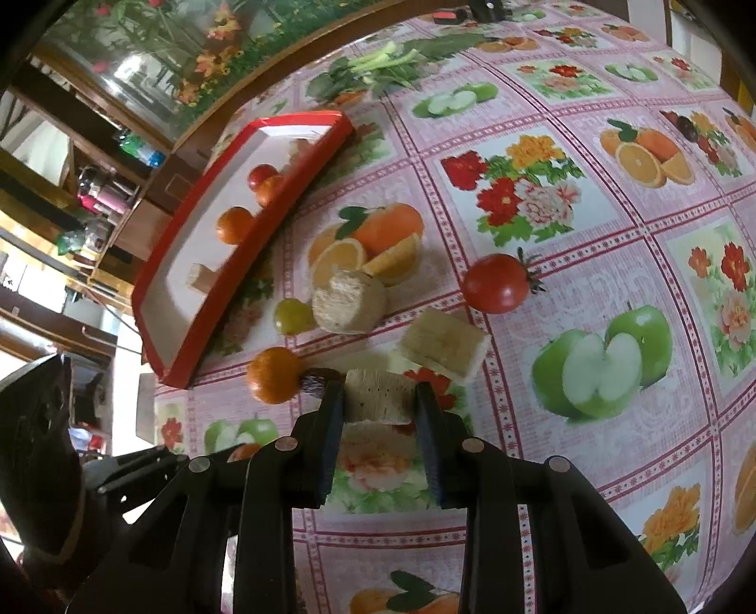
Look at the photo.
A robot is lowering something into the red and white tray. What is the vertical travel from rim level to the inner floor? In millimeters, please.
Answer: 27
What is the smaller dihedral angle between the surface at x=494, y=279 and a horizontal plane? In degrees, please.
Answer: 17
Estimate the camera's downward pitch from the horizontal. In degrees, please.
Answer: 58
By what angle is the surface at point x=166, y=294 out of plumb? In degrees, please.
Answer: 85
